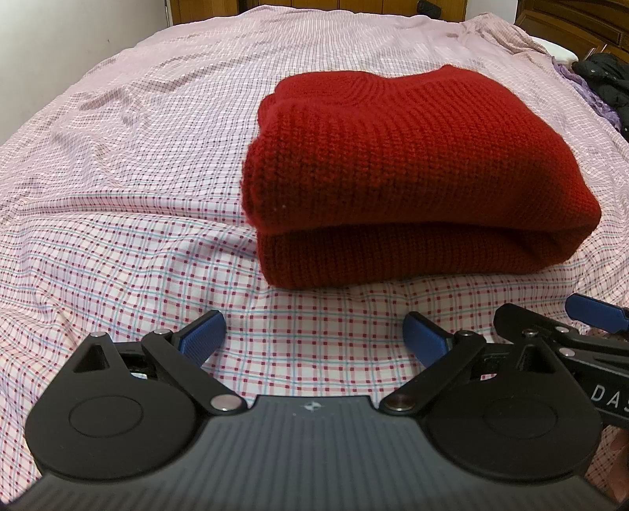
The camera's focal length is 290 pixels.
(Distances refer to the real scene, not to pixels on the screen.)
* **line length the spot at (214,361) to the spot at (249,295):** 43mm
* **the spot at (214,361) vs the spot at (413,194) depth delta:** 38mm
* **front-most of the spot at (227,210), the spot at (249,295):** the spot at (249,295)
